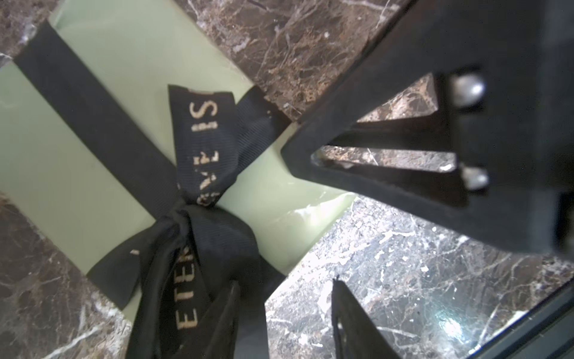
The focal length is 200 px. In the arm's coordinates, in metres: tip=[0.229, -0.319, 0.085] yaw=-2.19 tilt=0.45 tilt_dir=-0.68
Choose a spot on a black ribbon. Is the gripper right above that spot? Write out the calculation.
Black ribbon: pixel (93, 102)
Going straight down, the gripper lands at: (284, 287)
Offset right in the picture ≈ -0.092 m
Offset up in the picture ≈ 0.086 m
Picture right, in the arm's axes = (cos(yaw), sin(yaw)) = (cos(-2.19), sin(-2.19)) = (-0.580, -0.814)
Picture up, in the arm's axes = (-sin(yaw), cos(yaw)) = (0.814, -0.580)
Move = offset right * picture right + offset up * picture up = -0.092 * (-0.580, -0.814) + 0.086 * (0.814, -0.580) = (0.123, 0.025) m
New position = tip + move = (0.229, -0.319) + (0.123, 0.025) = (0.352, -0.294) m
Length of the move = sqrt(0.123^2 + 0.025^2) = 0.126 m
Lined up (within 0.02 m)? 0.126 >= 0.02, so no
